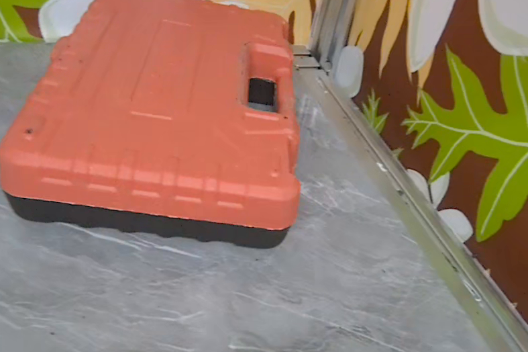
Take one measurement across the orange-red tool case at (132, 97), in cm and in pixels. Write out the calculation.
Physical span ~ 18.3 cm
Opposite edges: (37, 85), (296, 119)
Apparent span = sqrt((296 - 37)**2 + (119 - 85)**2) = 261 px
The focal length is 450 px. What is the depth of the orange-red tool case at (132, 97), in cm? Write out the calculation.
Depth = focal length * physical span / apparent span = 450 * 18.3 / 261 = 31.6 cm
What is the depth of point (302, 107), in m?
0.472
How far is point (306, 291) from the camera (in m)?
0.310
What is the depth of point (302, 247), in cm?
33.6
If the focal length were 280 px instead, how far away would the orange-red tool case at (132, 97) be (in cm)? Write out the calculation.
Depth = focal length * physical span / apparent span = 280 * 18.3 / 261 = 19.6 cm
